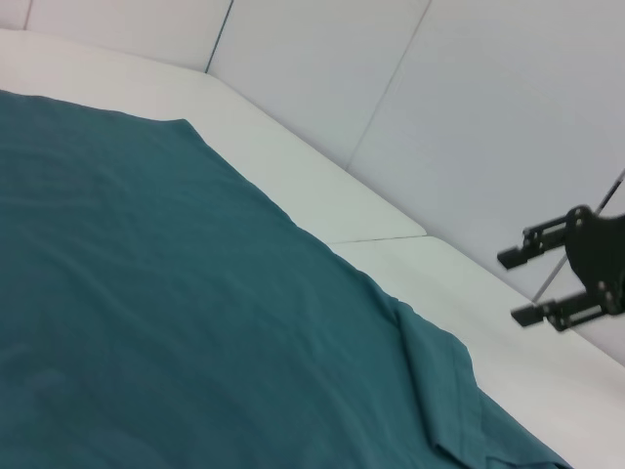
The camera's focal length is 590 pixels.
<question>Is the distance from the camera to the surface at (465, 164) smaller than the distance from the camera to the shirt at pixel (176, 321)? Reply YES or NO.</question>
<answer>NO</answer>
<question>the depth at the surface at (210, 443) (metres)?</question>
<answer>0.35</answer>
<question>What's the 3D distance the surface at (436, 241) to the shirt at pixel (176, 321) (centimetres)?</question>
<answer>56</answer>
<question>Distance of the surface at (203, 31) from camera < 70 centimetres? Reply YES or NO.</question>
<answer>NO</answer>
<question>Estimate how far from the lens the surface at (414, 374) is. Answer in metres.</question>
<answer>0.52</answer>
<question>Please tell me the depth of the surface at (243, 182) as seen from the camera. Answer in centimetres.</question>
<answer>75</answer>
